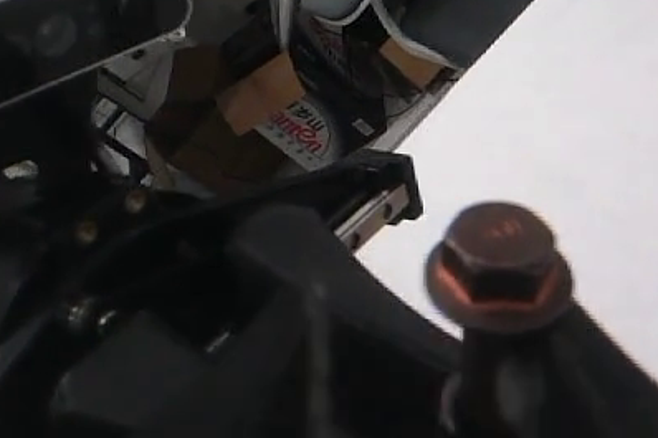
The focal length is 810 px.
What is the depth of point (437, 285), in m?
0.103
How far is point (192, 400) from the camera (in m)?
0.084
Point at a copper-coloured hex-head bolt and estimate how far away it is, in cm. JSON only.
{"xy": [496, 275], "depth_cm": 9.7}
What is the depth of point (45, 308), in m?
0.159
